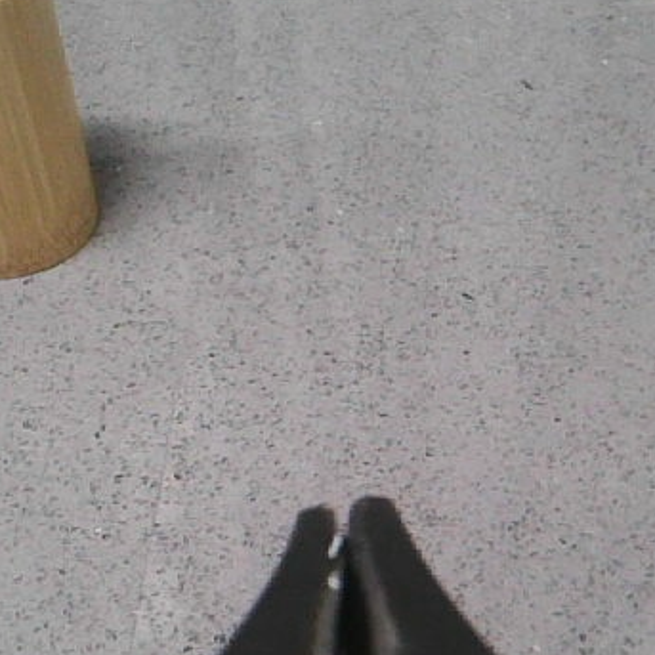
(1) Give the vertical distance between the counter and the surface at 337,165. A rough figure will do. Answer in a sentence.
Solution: Its height is 0cm.
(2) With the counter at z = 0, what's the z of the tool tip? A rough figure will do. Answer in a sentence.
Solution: The drop is 19cm.
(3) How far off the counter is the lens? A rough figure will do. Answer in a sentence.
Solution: It's 30cm up.
